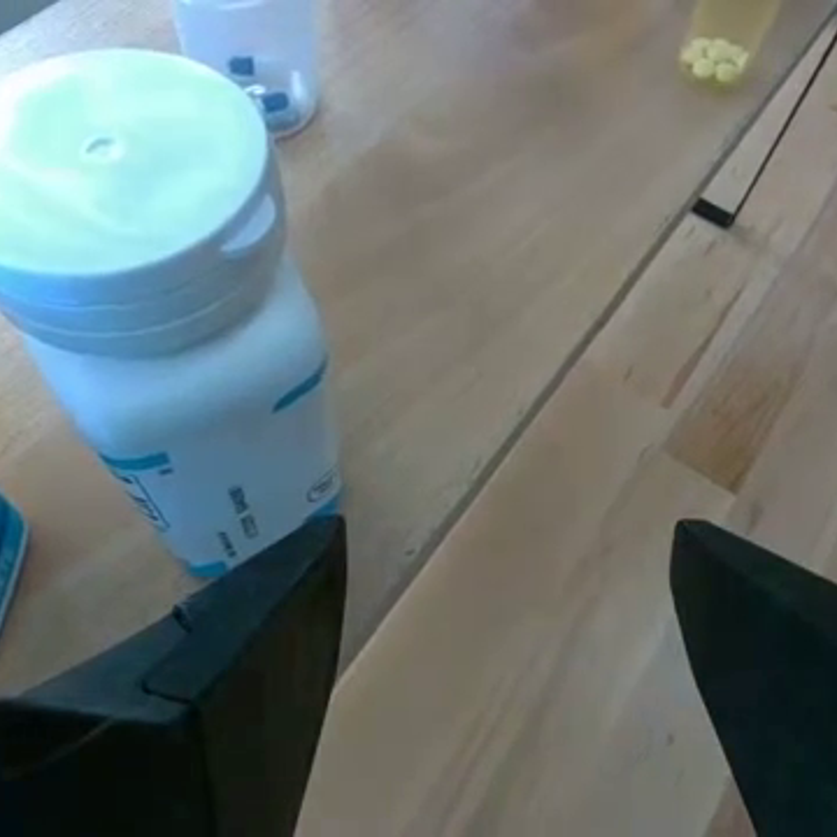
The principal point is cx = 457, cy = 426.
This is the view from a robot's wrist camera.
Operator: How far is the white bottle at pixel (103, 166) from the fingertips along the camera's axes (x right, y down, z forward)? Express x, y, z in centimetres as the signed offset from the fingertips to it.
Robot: [-5.2, -5.0, -2.1]
